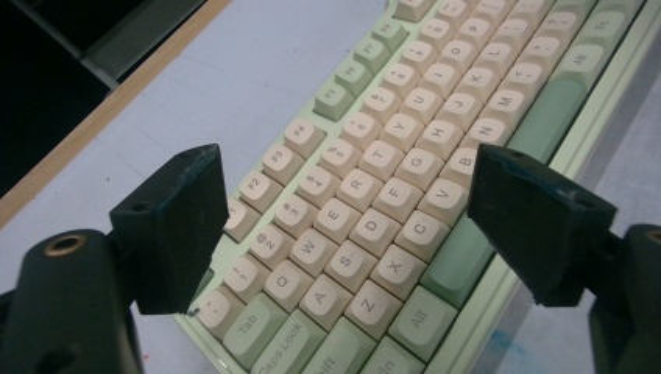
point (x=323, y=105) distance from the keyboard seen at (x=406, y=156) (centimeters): 6
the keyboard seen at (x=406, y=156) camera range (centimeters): 16
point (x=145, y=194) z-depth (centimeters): 8
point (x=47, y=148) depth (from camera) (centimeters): 138
